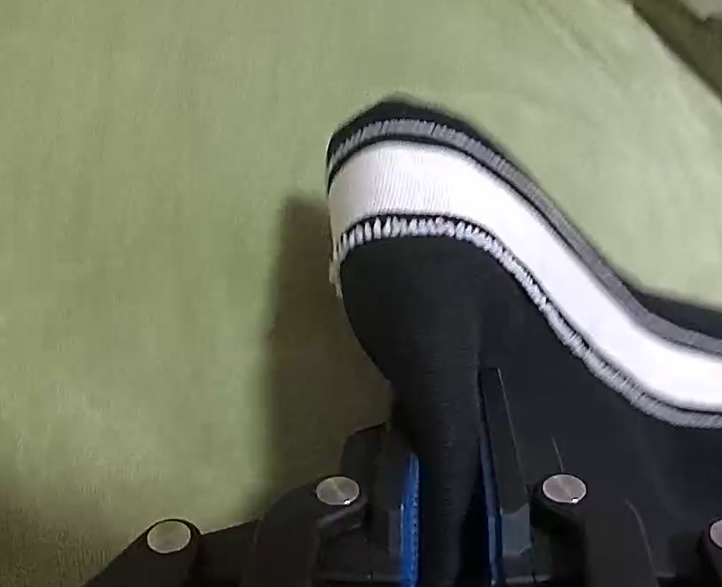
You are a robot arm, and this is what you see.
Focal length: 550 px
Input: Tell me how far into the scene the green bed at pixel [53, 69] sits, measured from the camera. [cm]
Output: roughly 16.9 cm
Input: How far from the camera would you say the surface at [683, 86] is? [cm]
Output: roughly 51.9 cm
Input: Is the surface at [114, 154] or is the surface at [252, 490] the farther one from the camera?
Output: the surface at [114, 154]
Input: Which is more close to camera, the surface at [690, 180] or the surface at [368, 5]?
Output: the surface at [368, 5]
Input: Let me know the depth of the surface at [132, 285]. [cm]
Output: roughly 15.3 cm
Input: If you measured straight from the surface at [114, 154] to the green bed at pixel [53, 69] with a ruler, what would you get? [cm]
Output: roughly 4.7 cm
